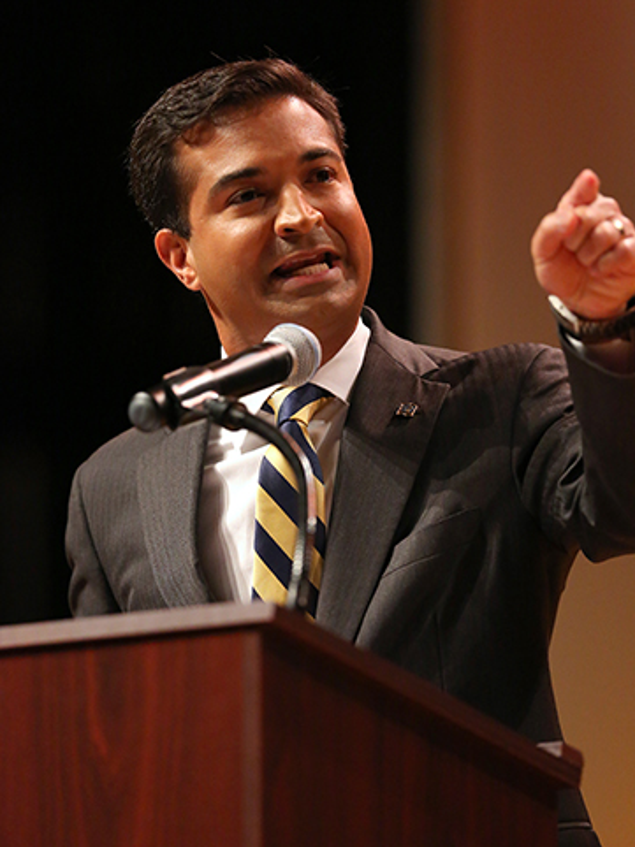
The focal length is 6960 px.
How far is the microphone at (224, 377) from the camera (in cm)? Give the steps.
Opposite edges: (131, 424), (319, 341)
True span across the view ≈ 14.1 cm
Span in the image = √((319 - 131)² + (424 - 341)²) = 206 px
Depth = focal length · true span / span in the image = 6960 · 14.1 / 206 = 476.4 cm
